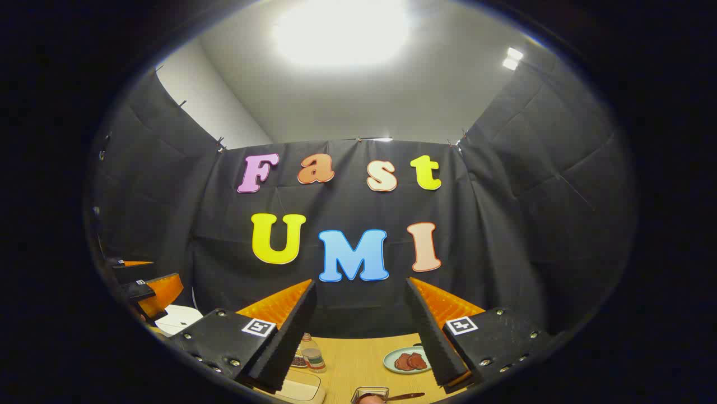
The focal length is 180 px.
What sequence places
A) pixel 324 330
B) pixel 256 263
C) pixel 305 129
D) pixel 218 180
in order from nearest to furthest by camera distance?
pixel 324 330, pixel 256 263, pixel 218 180, pixel 305 129

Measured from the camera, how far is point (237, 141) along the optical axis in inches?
80.30

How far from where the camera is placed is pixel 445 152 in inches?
45.96

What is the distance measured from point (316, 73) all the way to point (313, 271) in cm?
234.7

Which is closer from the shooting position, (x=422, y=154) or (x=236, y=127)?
(x=422, y=154)

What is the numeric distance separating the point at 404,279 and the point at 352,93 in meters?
2.379

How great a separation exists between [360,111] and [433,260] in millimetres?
2346

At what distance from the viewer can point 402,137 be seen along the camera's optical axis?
8.872 ft

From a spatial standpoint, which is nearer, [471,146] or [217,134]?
[471,146]

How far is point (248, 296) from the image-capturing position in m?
0.730

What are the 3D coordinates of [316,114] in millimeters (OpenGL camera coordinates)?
(-619, 1512, -2311)

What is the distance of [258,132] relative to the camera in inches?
96.54

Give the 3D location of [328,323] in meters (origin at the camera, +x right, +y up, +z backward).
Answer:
(-0.151, -0.675, -0.711)

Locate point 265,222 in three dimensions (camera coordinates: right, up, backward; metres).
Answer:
(-0.522, -0.114, -0.916)

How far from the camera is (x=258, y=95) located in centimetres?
181.7

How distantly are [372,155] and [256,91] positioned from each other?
7.054 ft

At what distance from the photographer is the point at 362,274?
2.711ft

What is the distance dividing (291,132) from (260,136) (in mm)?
545

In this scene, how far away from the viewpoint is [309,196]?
1.013m

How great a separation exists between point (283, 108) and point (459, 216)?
105.22 inches

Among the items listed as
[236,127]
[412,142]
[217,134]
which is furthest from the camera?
[236,127]

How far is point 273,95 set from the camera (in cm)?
187.4

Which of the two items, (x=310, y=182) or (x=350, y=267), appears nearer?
(x=350, y=267)
